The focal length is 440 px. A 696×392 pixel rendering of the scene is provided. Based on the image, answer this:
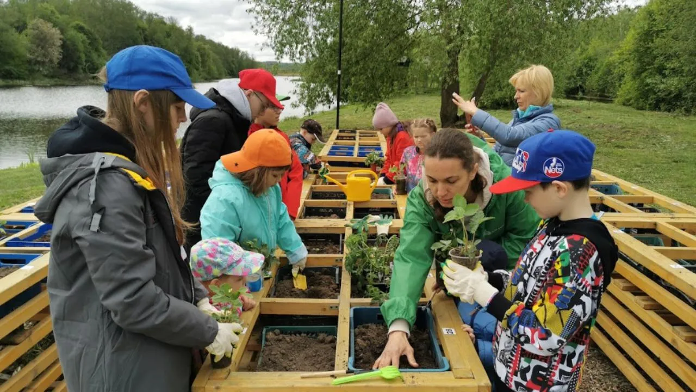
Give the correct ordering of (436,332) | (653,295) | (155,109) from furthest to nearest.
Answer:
(653,295) → (436,332) → (155,109)

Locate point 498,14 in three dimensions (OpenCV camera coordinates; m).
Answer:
(2.85, -3.43, 8.37)

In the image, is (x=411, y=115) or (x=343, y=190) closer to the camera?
(x=343, y=190)

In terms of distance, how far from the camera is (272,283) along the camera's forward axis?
8.79 feet

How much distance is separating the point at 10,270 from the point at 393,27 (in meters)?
10.1

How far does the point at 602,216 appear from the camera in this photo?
11.9 ft

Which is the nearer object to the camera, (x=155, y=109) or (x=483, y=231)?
(x=155, y=109)

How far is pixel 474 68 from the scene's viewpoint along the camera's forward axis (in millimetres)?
10062

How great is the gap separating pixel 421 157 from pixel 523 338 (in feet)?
8.92

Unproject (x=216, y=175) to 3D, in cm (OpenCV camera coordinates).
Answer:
(-73, -11, 247)

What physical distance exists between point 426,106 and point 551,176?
23423 mm

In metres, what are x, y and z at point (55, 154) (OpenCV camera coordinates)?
(-0.85, -0.12, 1.29)

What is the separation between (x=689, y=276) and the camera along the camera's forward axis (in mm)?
2434

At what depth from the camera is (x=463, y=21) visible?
8836 millimetres

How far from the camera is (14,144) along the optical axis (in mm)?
15469

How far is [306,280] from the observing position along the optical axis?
2.85 metres

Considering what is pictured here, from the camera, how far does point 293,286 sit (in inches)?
110

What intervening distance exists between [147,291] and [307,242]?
2.46 m

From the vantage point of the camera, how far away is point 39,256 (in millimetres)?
2766

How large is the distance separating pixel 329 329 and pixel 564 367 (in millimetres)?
1172

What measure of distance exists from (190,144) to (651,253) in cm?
314

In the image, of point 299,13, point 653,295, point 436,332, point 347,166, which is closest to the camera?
point 436,332

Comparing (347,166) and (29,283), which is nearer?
(29,283)
